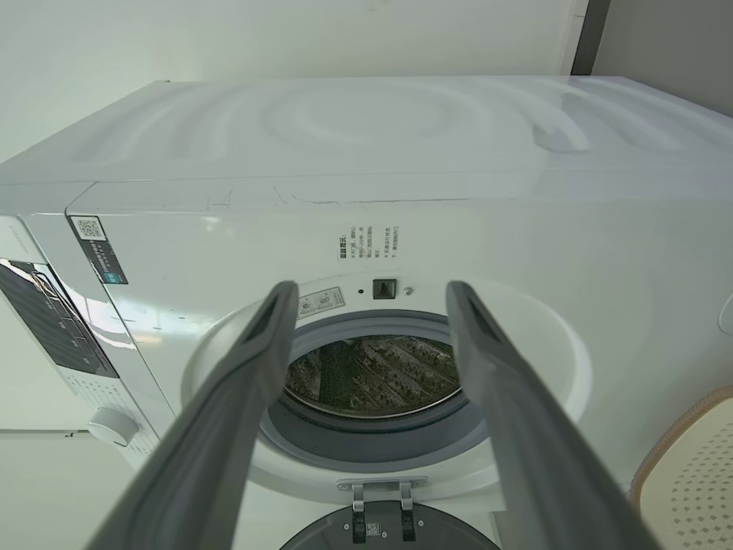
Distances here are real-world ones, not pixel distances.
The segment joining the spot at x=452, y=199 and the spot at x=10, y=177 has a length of 38.3 cm.
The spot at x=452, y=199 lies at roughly 28.3 cm from the camera.
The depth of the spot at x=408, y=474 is 60.2 cm.
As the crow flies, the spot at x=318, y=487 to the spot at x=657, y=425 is 51.1 cm.
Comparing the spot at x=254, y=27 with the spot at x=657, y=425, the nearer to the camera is the spot at x=657, y=425.
